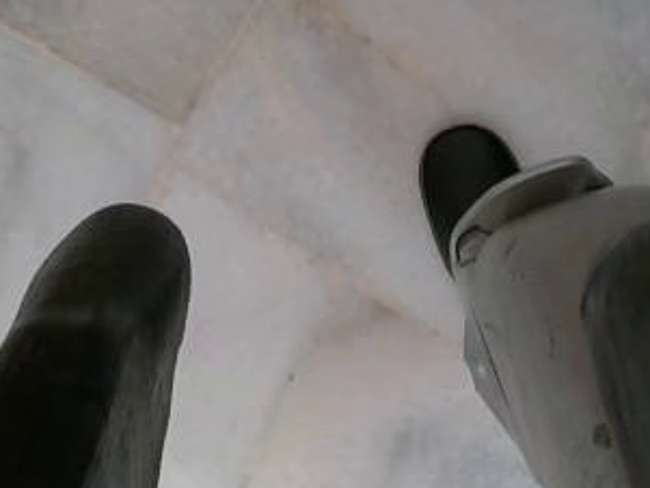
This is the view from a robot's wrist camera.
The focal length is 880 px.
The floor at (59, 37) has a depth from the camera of 63 cm.
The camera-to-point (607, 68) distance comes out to 59 cm.
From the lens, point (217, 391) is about 66 cm away.
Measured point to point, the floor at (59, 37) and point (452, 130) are 29 cm apart.
